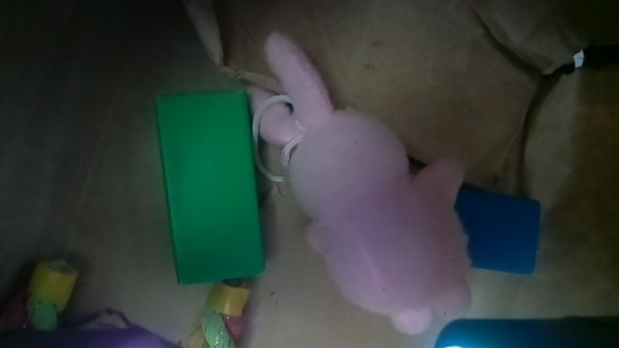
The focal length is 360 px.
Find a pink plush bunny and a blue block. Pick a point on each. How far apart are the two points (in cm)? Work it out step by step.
Pink plush bunny: pixel (376, 218), depth ≈ 10.5 cm
Blue block: pixel (501, 230), depth ≈ 13.4 cm
Gap in the image plane ≈ 5.6 cm
Depth gap = 13.4 - 10.5 = 2.9 cm
Straight-line distance = √(gap in the image plane² + depth gap²) = √(5.6² + 2.9²) = 6.3 cm
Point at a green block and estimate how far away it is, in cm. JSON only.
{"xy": [210, 184], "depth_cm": 11.7}
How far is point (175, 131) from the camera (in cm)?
11.5
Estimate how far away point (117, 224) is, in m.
0.126
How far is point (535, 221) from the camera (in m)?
0.135
